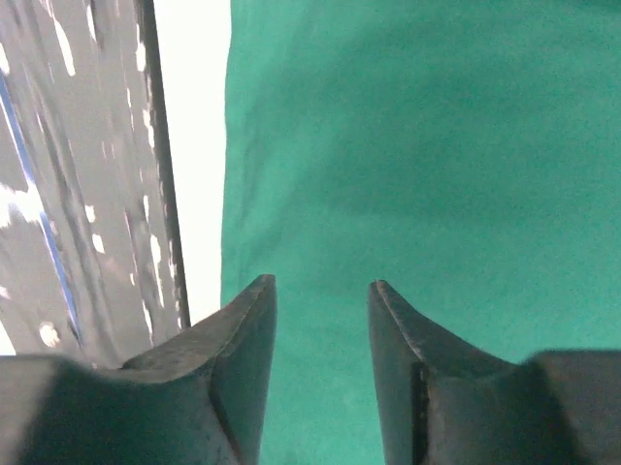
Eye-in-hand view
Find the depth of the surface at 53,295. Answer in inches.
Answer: roughly 9.0 in
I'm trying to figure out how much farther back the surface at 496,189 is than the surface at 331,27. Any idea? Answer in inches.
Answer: roughly 0.9 in
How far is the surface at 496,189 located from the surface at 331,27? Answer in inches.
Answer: roughly 3.5 in
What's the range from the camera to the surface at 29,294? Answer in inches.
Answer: roughly 9.0 in
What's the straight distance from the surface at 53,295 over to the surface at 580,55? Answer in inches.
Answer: roughly 10.4 in
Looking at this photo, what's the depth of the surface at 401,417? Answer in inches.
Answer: roughly 3.1 in
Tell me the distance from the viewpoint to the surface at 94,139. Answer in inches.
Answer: roughly 7.1 in
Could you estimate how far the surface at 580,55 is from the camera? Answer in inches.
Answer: roughly 5.5 in
